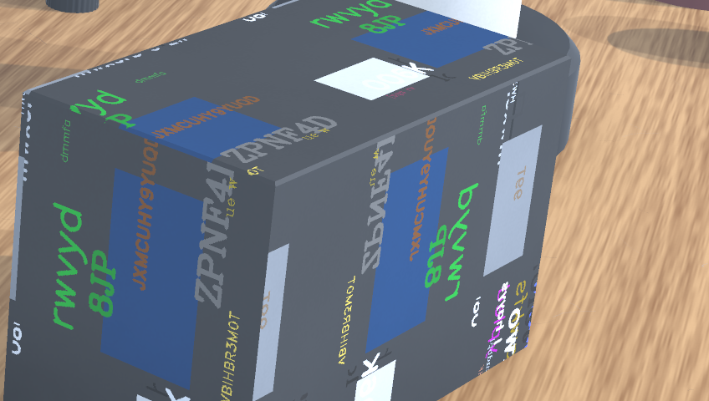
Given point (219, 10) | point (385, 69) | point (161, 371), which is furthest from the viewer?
point (219, 10)

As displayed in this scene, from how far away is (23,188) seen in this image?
1.874 feet

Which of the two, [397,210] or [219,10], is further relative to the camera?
[219,10]

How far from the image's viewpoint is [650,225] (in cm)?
75.0

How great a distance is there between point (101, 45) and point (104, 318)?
0.290 meters

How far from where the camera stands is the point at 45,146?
1.849 ft

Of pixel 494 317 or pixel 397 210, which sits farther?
pixel 494 317

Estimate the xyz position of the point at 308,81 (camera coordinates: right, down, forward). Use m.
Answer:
(-0.011, -0.028, 0.589)

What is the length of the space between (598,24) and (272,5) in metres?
0.176

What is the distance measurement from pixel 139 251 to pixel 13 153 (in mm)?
200

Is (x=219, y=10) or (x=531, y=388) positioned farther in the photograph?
(x=219, y=10)

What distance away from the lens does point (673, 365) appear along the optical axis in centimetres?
66.1

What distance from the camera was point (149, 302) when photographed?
21.97 inches

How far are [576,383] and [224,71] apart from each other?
0.131m

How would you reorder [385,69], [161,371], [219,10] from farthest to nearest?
1. [219,10]
2. [385,69]
3. [161,371]

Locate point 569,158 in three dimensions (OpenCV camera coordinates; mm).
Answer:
(69, -14, 795)

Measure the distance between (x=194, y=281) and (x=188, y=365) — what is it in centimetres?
2.1

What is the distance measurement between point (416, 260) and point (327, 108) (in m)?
0.046

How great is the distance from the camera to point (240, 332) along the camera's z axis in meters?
0.545

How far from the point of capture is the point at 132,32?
2.820 ft

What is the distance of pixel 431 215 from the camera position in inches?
23.28

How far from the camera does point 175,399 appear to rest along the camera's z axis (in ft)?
1.841

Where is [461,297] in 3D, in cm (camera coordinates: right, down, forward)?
(2.7, 2.4, 61.8)
